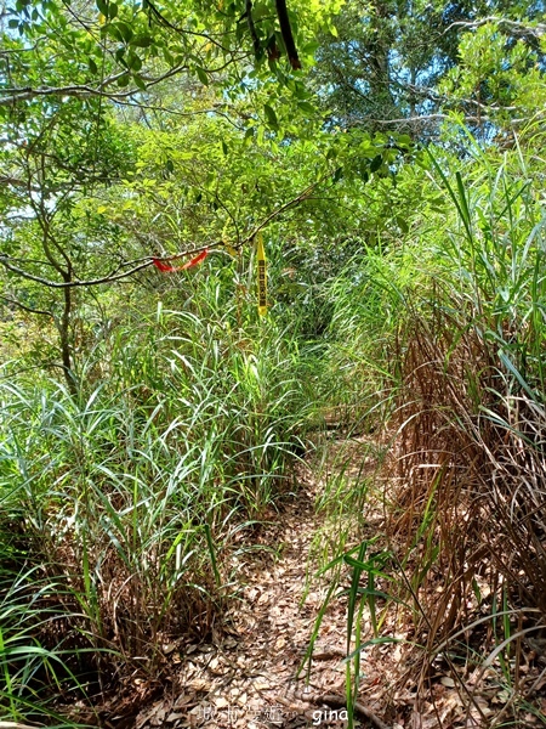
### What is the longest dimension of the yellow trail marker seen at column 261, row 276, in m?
~0.330 m

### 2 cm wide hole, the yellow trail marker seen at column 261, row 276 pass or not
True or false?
False

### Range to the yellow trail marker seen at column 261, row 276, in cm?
~233.5 cm

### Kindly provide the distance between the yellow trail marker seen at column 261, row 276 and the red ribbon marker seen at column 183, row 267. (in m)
~0.317 m

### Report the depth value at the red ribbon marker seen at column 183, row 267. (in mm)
~2339 mm

